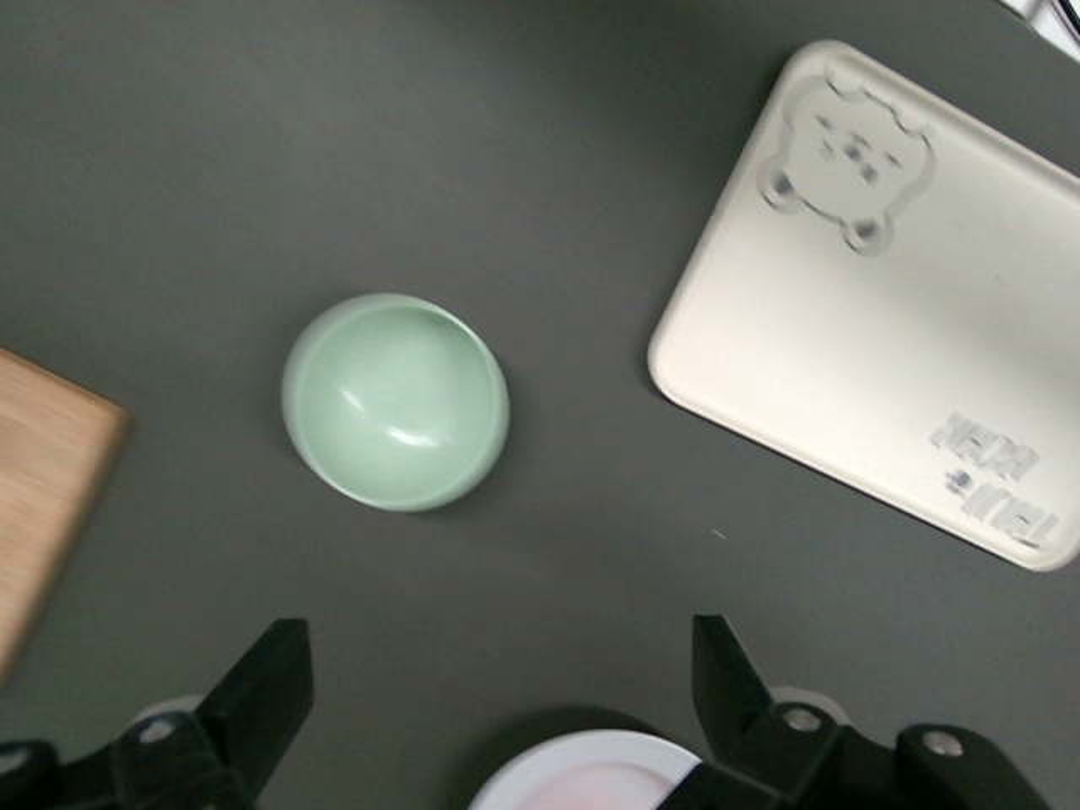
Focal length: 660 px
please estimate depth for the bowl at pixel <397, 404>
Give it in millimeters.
454 millimeters.
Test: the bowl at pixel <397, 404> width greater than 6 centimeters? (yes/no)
Yes.
